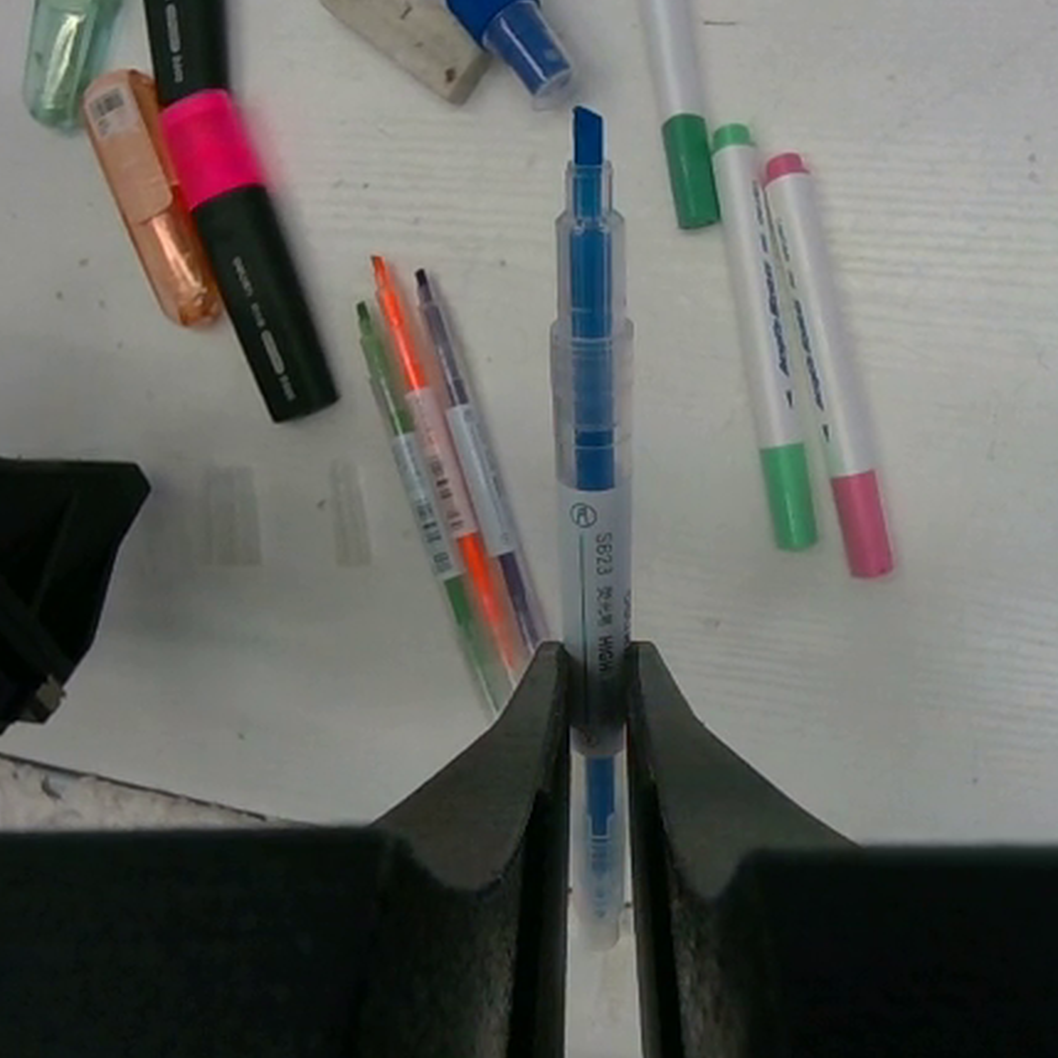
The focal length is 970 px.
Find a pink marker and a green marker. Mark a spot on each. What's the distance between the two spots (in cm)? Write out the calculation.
Pink marker: at (792, 198), depth ≈ 26.9 cm
Green marker: at (736, 166), depth ≈ 27.2 cm
Offset across the image ≈ 1.8 cm
Depth offset = 27.2 - 26.9 = 0.3 cm
Straight-line distance = √(offset across the image² + depth offset²) = √(1.8² + 0.3²) = 1.8 cm
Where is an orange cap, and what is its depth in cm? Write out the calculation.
Position in the image: (117, 104)
Opposite edges: (109, 72), (188, 324)
Span in pixels = √((188 - 109)² + (324 - 72)²) = 264 px
Physical span ≈ 8.4 cm
Depth = focal length × physical span / span in pixels = 970 × 8.4 / 264 = 30.9 cm
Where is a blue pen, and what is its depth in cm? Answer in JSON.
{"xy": [588, 329], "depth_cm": 11.4}
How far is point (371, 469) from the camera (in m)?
0.32
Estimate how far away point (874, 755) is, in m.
0.29
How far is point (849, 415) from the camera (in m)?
0.27
